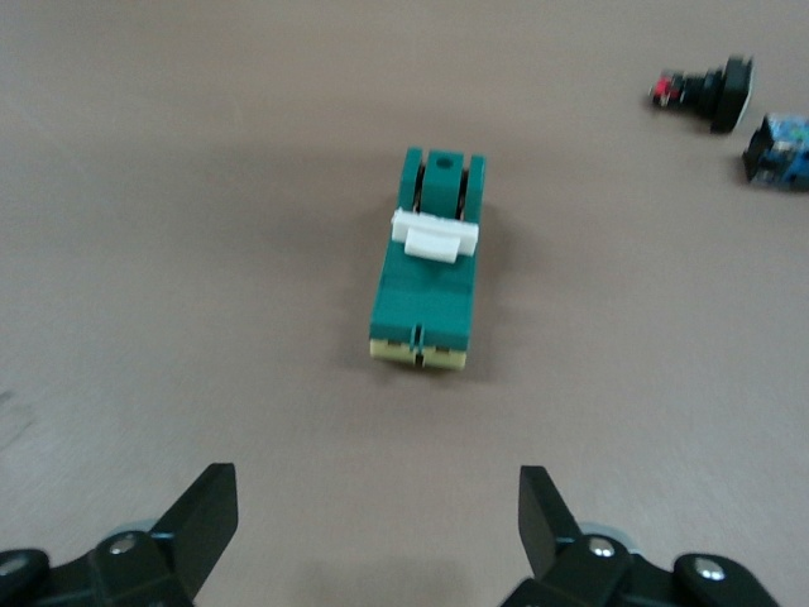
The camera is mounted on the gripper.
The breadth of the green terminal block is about 0.041m.
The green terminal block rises 0.049m from the table.
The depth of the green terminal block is 0.209m.
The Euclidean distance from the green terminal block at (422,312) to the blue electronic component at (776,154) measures 0.260m.
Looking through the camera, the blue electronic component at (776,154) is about 0.302m away.
